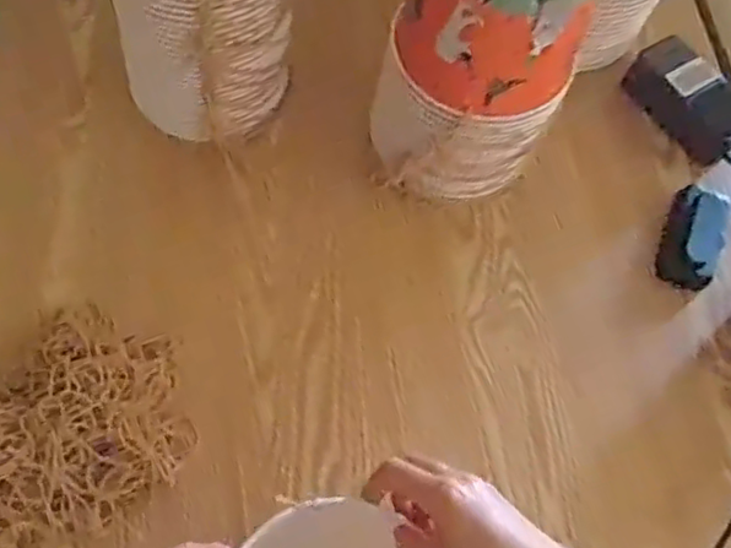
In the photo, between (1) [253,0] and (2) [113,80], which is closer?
(1) [253,0]

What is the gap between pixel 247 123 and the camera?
0.748 metres

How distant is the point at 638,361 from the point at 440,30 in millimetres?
352

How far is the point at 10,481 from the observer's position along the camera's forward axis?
0.562 meters

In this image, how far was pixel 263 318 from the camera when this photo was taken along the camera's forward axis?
0.692m

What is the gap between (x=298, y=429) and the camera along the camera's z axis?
0.653m

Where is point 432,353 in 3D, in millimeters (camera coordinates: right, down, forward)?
(57, 73, 703)

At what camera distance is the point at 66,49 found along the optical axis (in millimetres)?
790

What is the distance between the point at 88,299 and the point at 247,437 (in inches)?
7.48

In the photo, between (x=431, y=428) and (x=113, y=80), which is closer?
(x=431, y=428)

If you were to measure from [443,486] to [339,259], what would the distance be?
1.016 ft

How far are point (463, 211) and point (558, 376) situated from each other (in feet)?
0.597

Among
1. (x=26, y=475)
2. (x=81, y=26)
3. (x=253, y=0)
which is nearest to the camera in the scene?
(x=26, y=475)

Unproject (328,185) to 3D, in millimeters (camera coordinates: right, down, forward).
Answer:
(-42, -90, 781)

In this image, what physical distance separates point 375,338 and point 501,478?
0.530 ft

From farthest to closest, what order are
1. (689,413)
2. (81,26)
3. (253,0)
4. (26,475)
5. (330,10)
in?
(330,10)
(81,26)
(689,413)
(253,0)
(26,475)

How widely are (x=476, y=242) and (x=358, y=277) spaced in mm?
121

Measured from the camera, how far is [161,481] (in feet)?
1.962

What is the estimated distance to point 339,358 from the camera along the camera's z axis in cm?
69.1

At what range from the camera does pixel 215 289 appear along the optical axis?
69.3 centimetres

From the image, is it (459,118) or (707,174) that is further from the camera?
(707,174)

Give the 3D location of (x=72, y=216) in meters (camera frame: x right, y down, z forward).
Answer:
(-0.284, -0.056, 0.706)

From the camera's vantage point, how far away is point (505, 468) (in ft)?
2.198
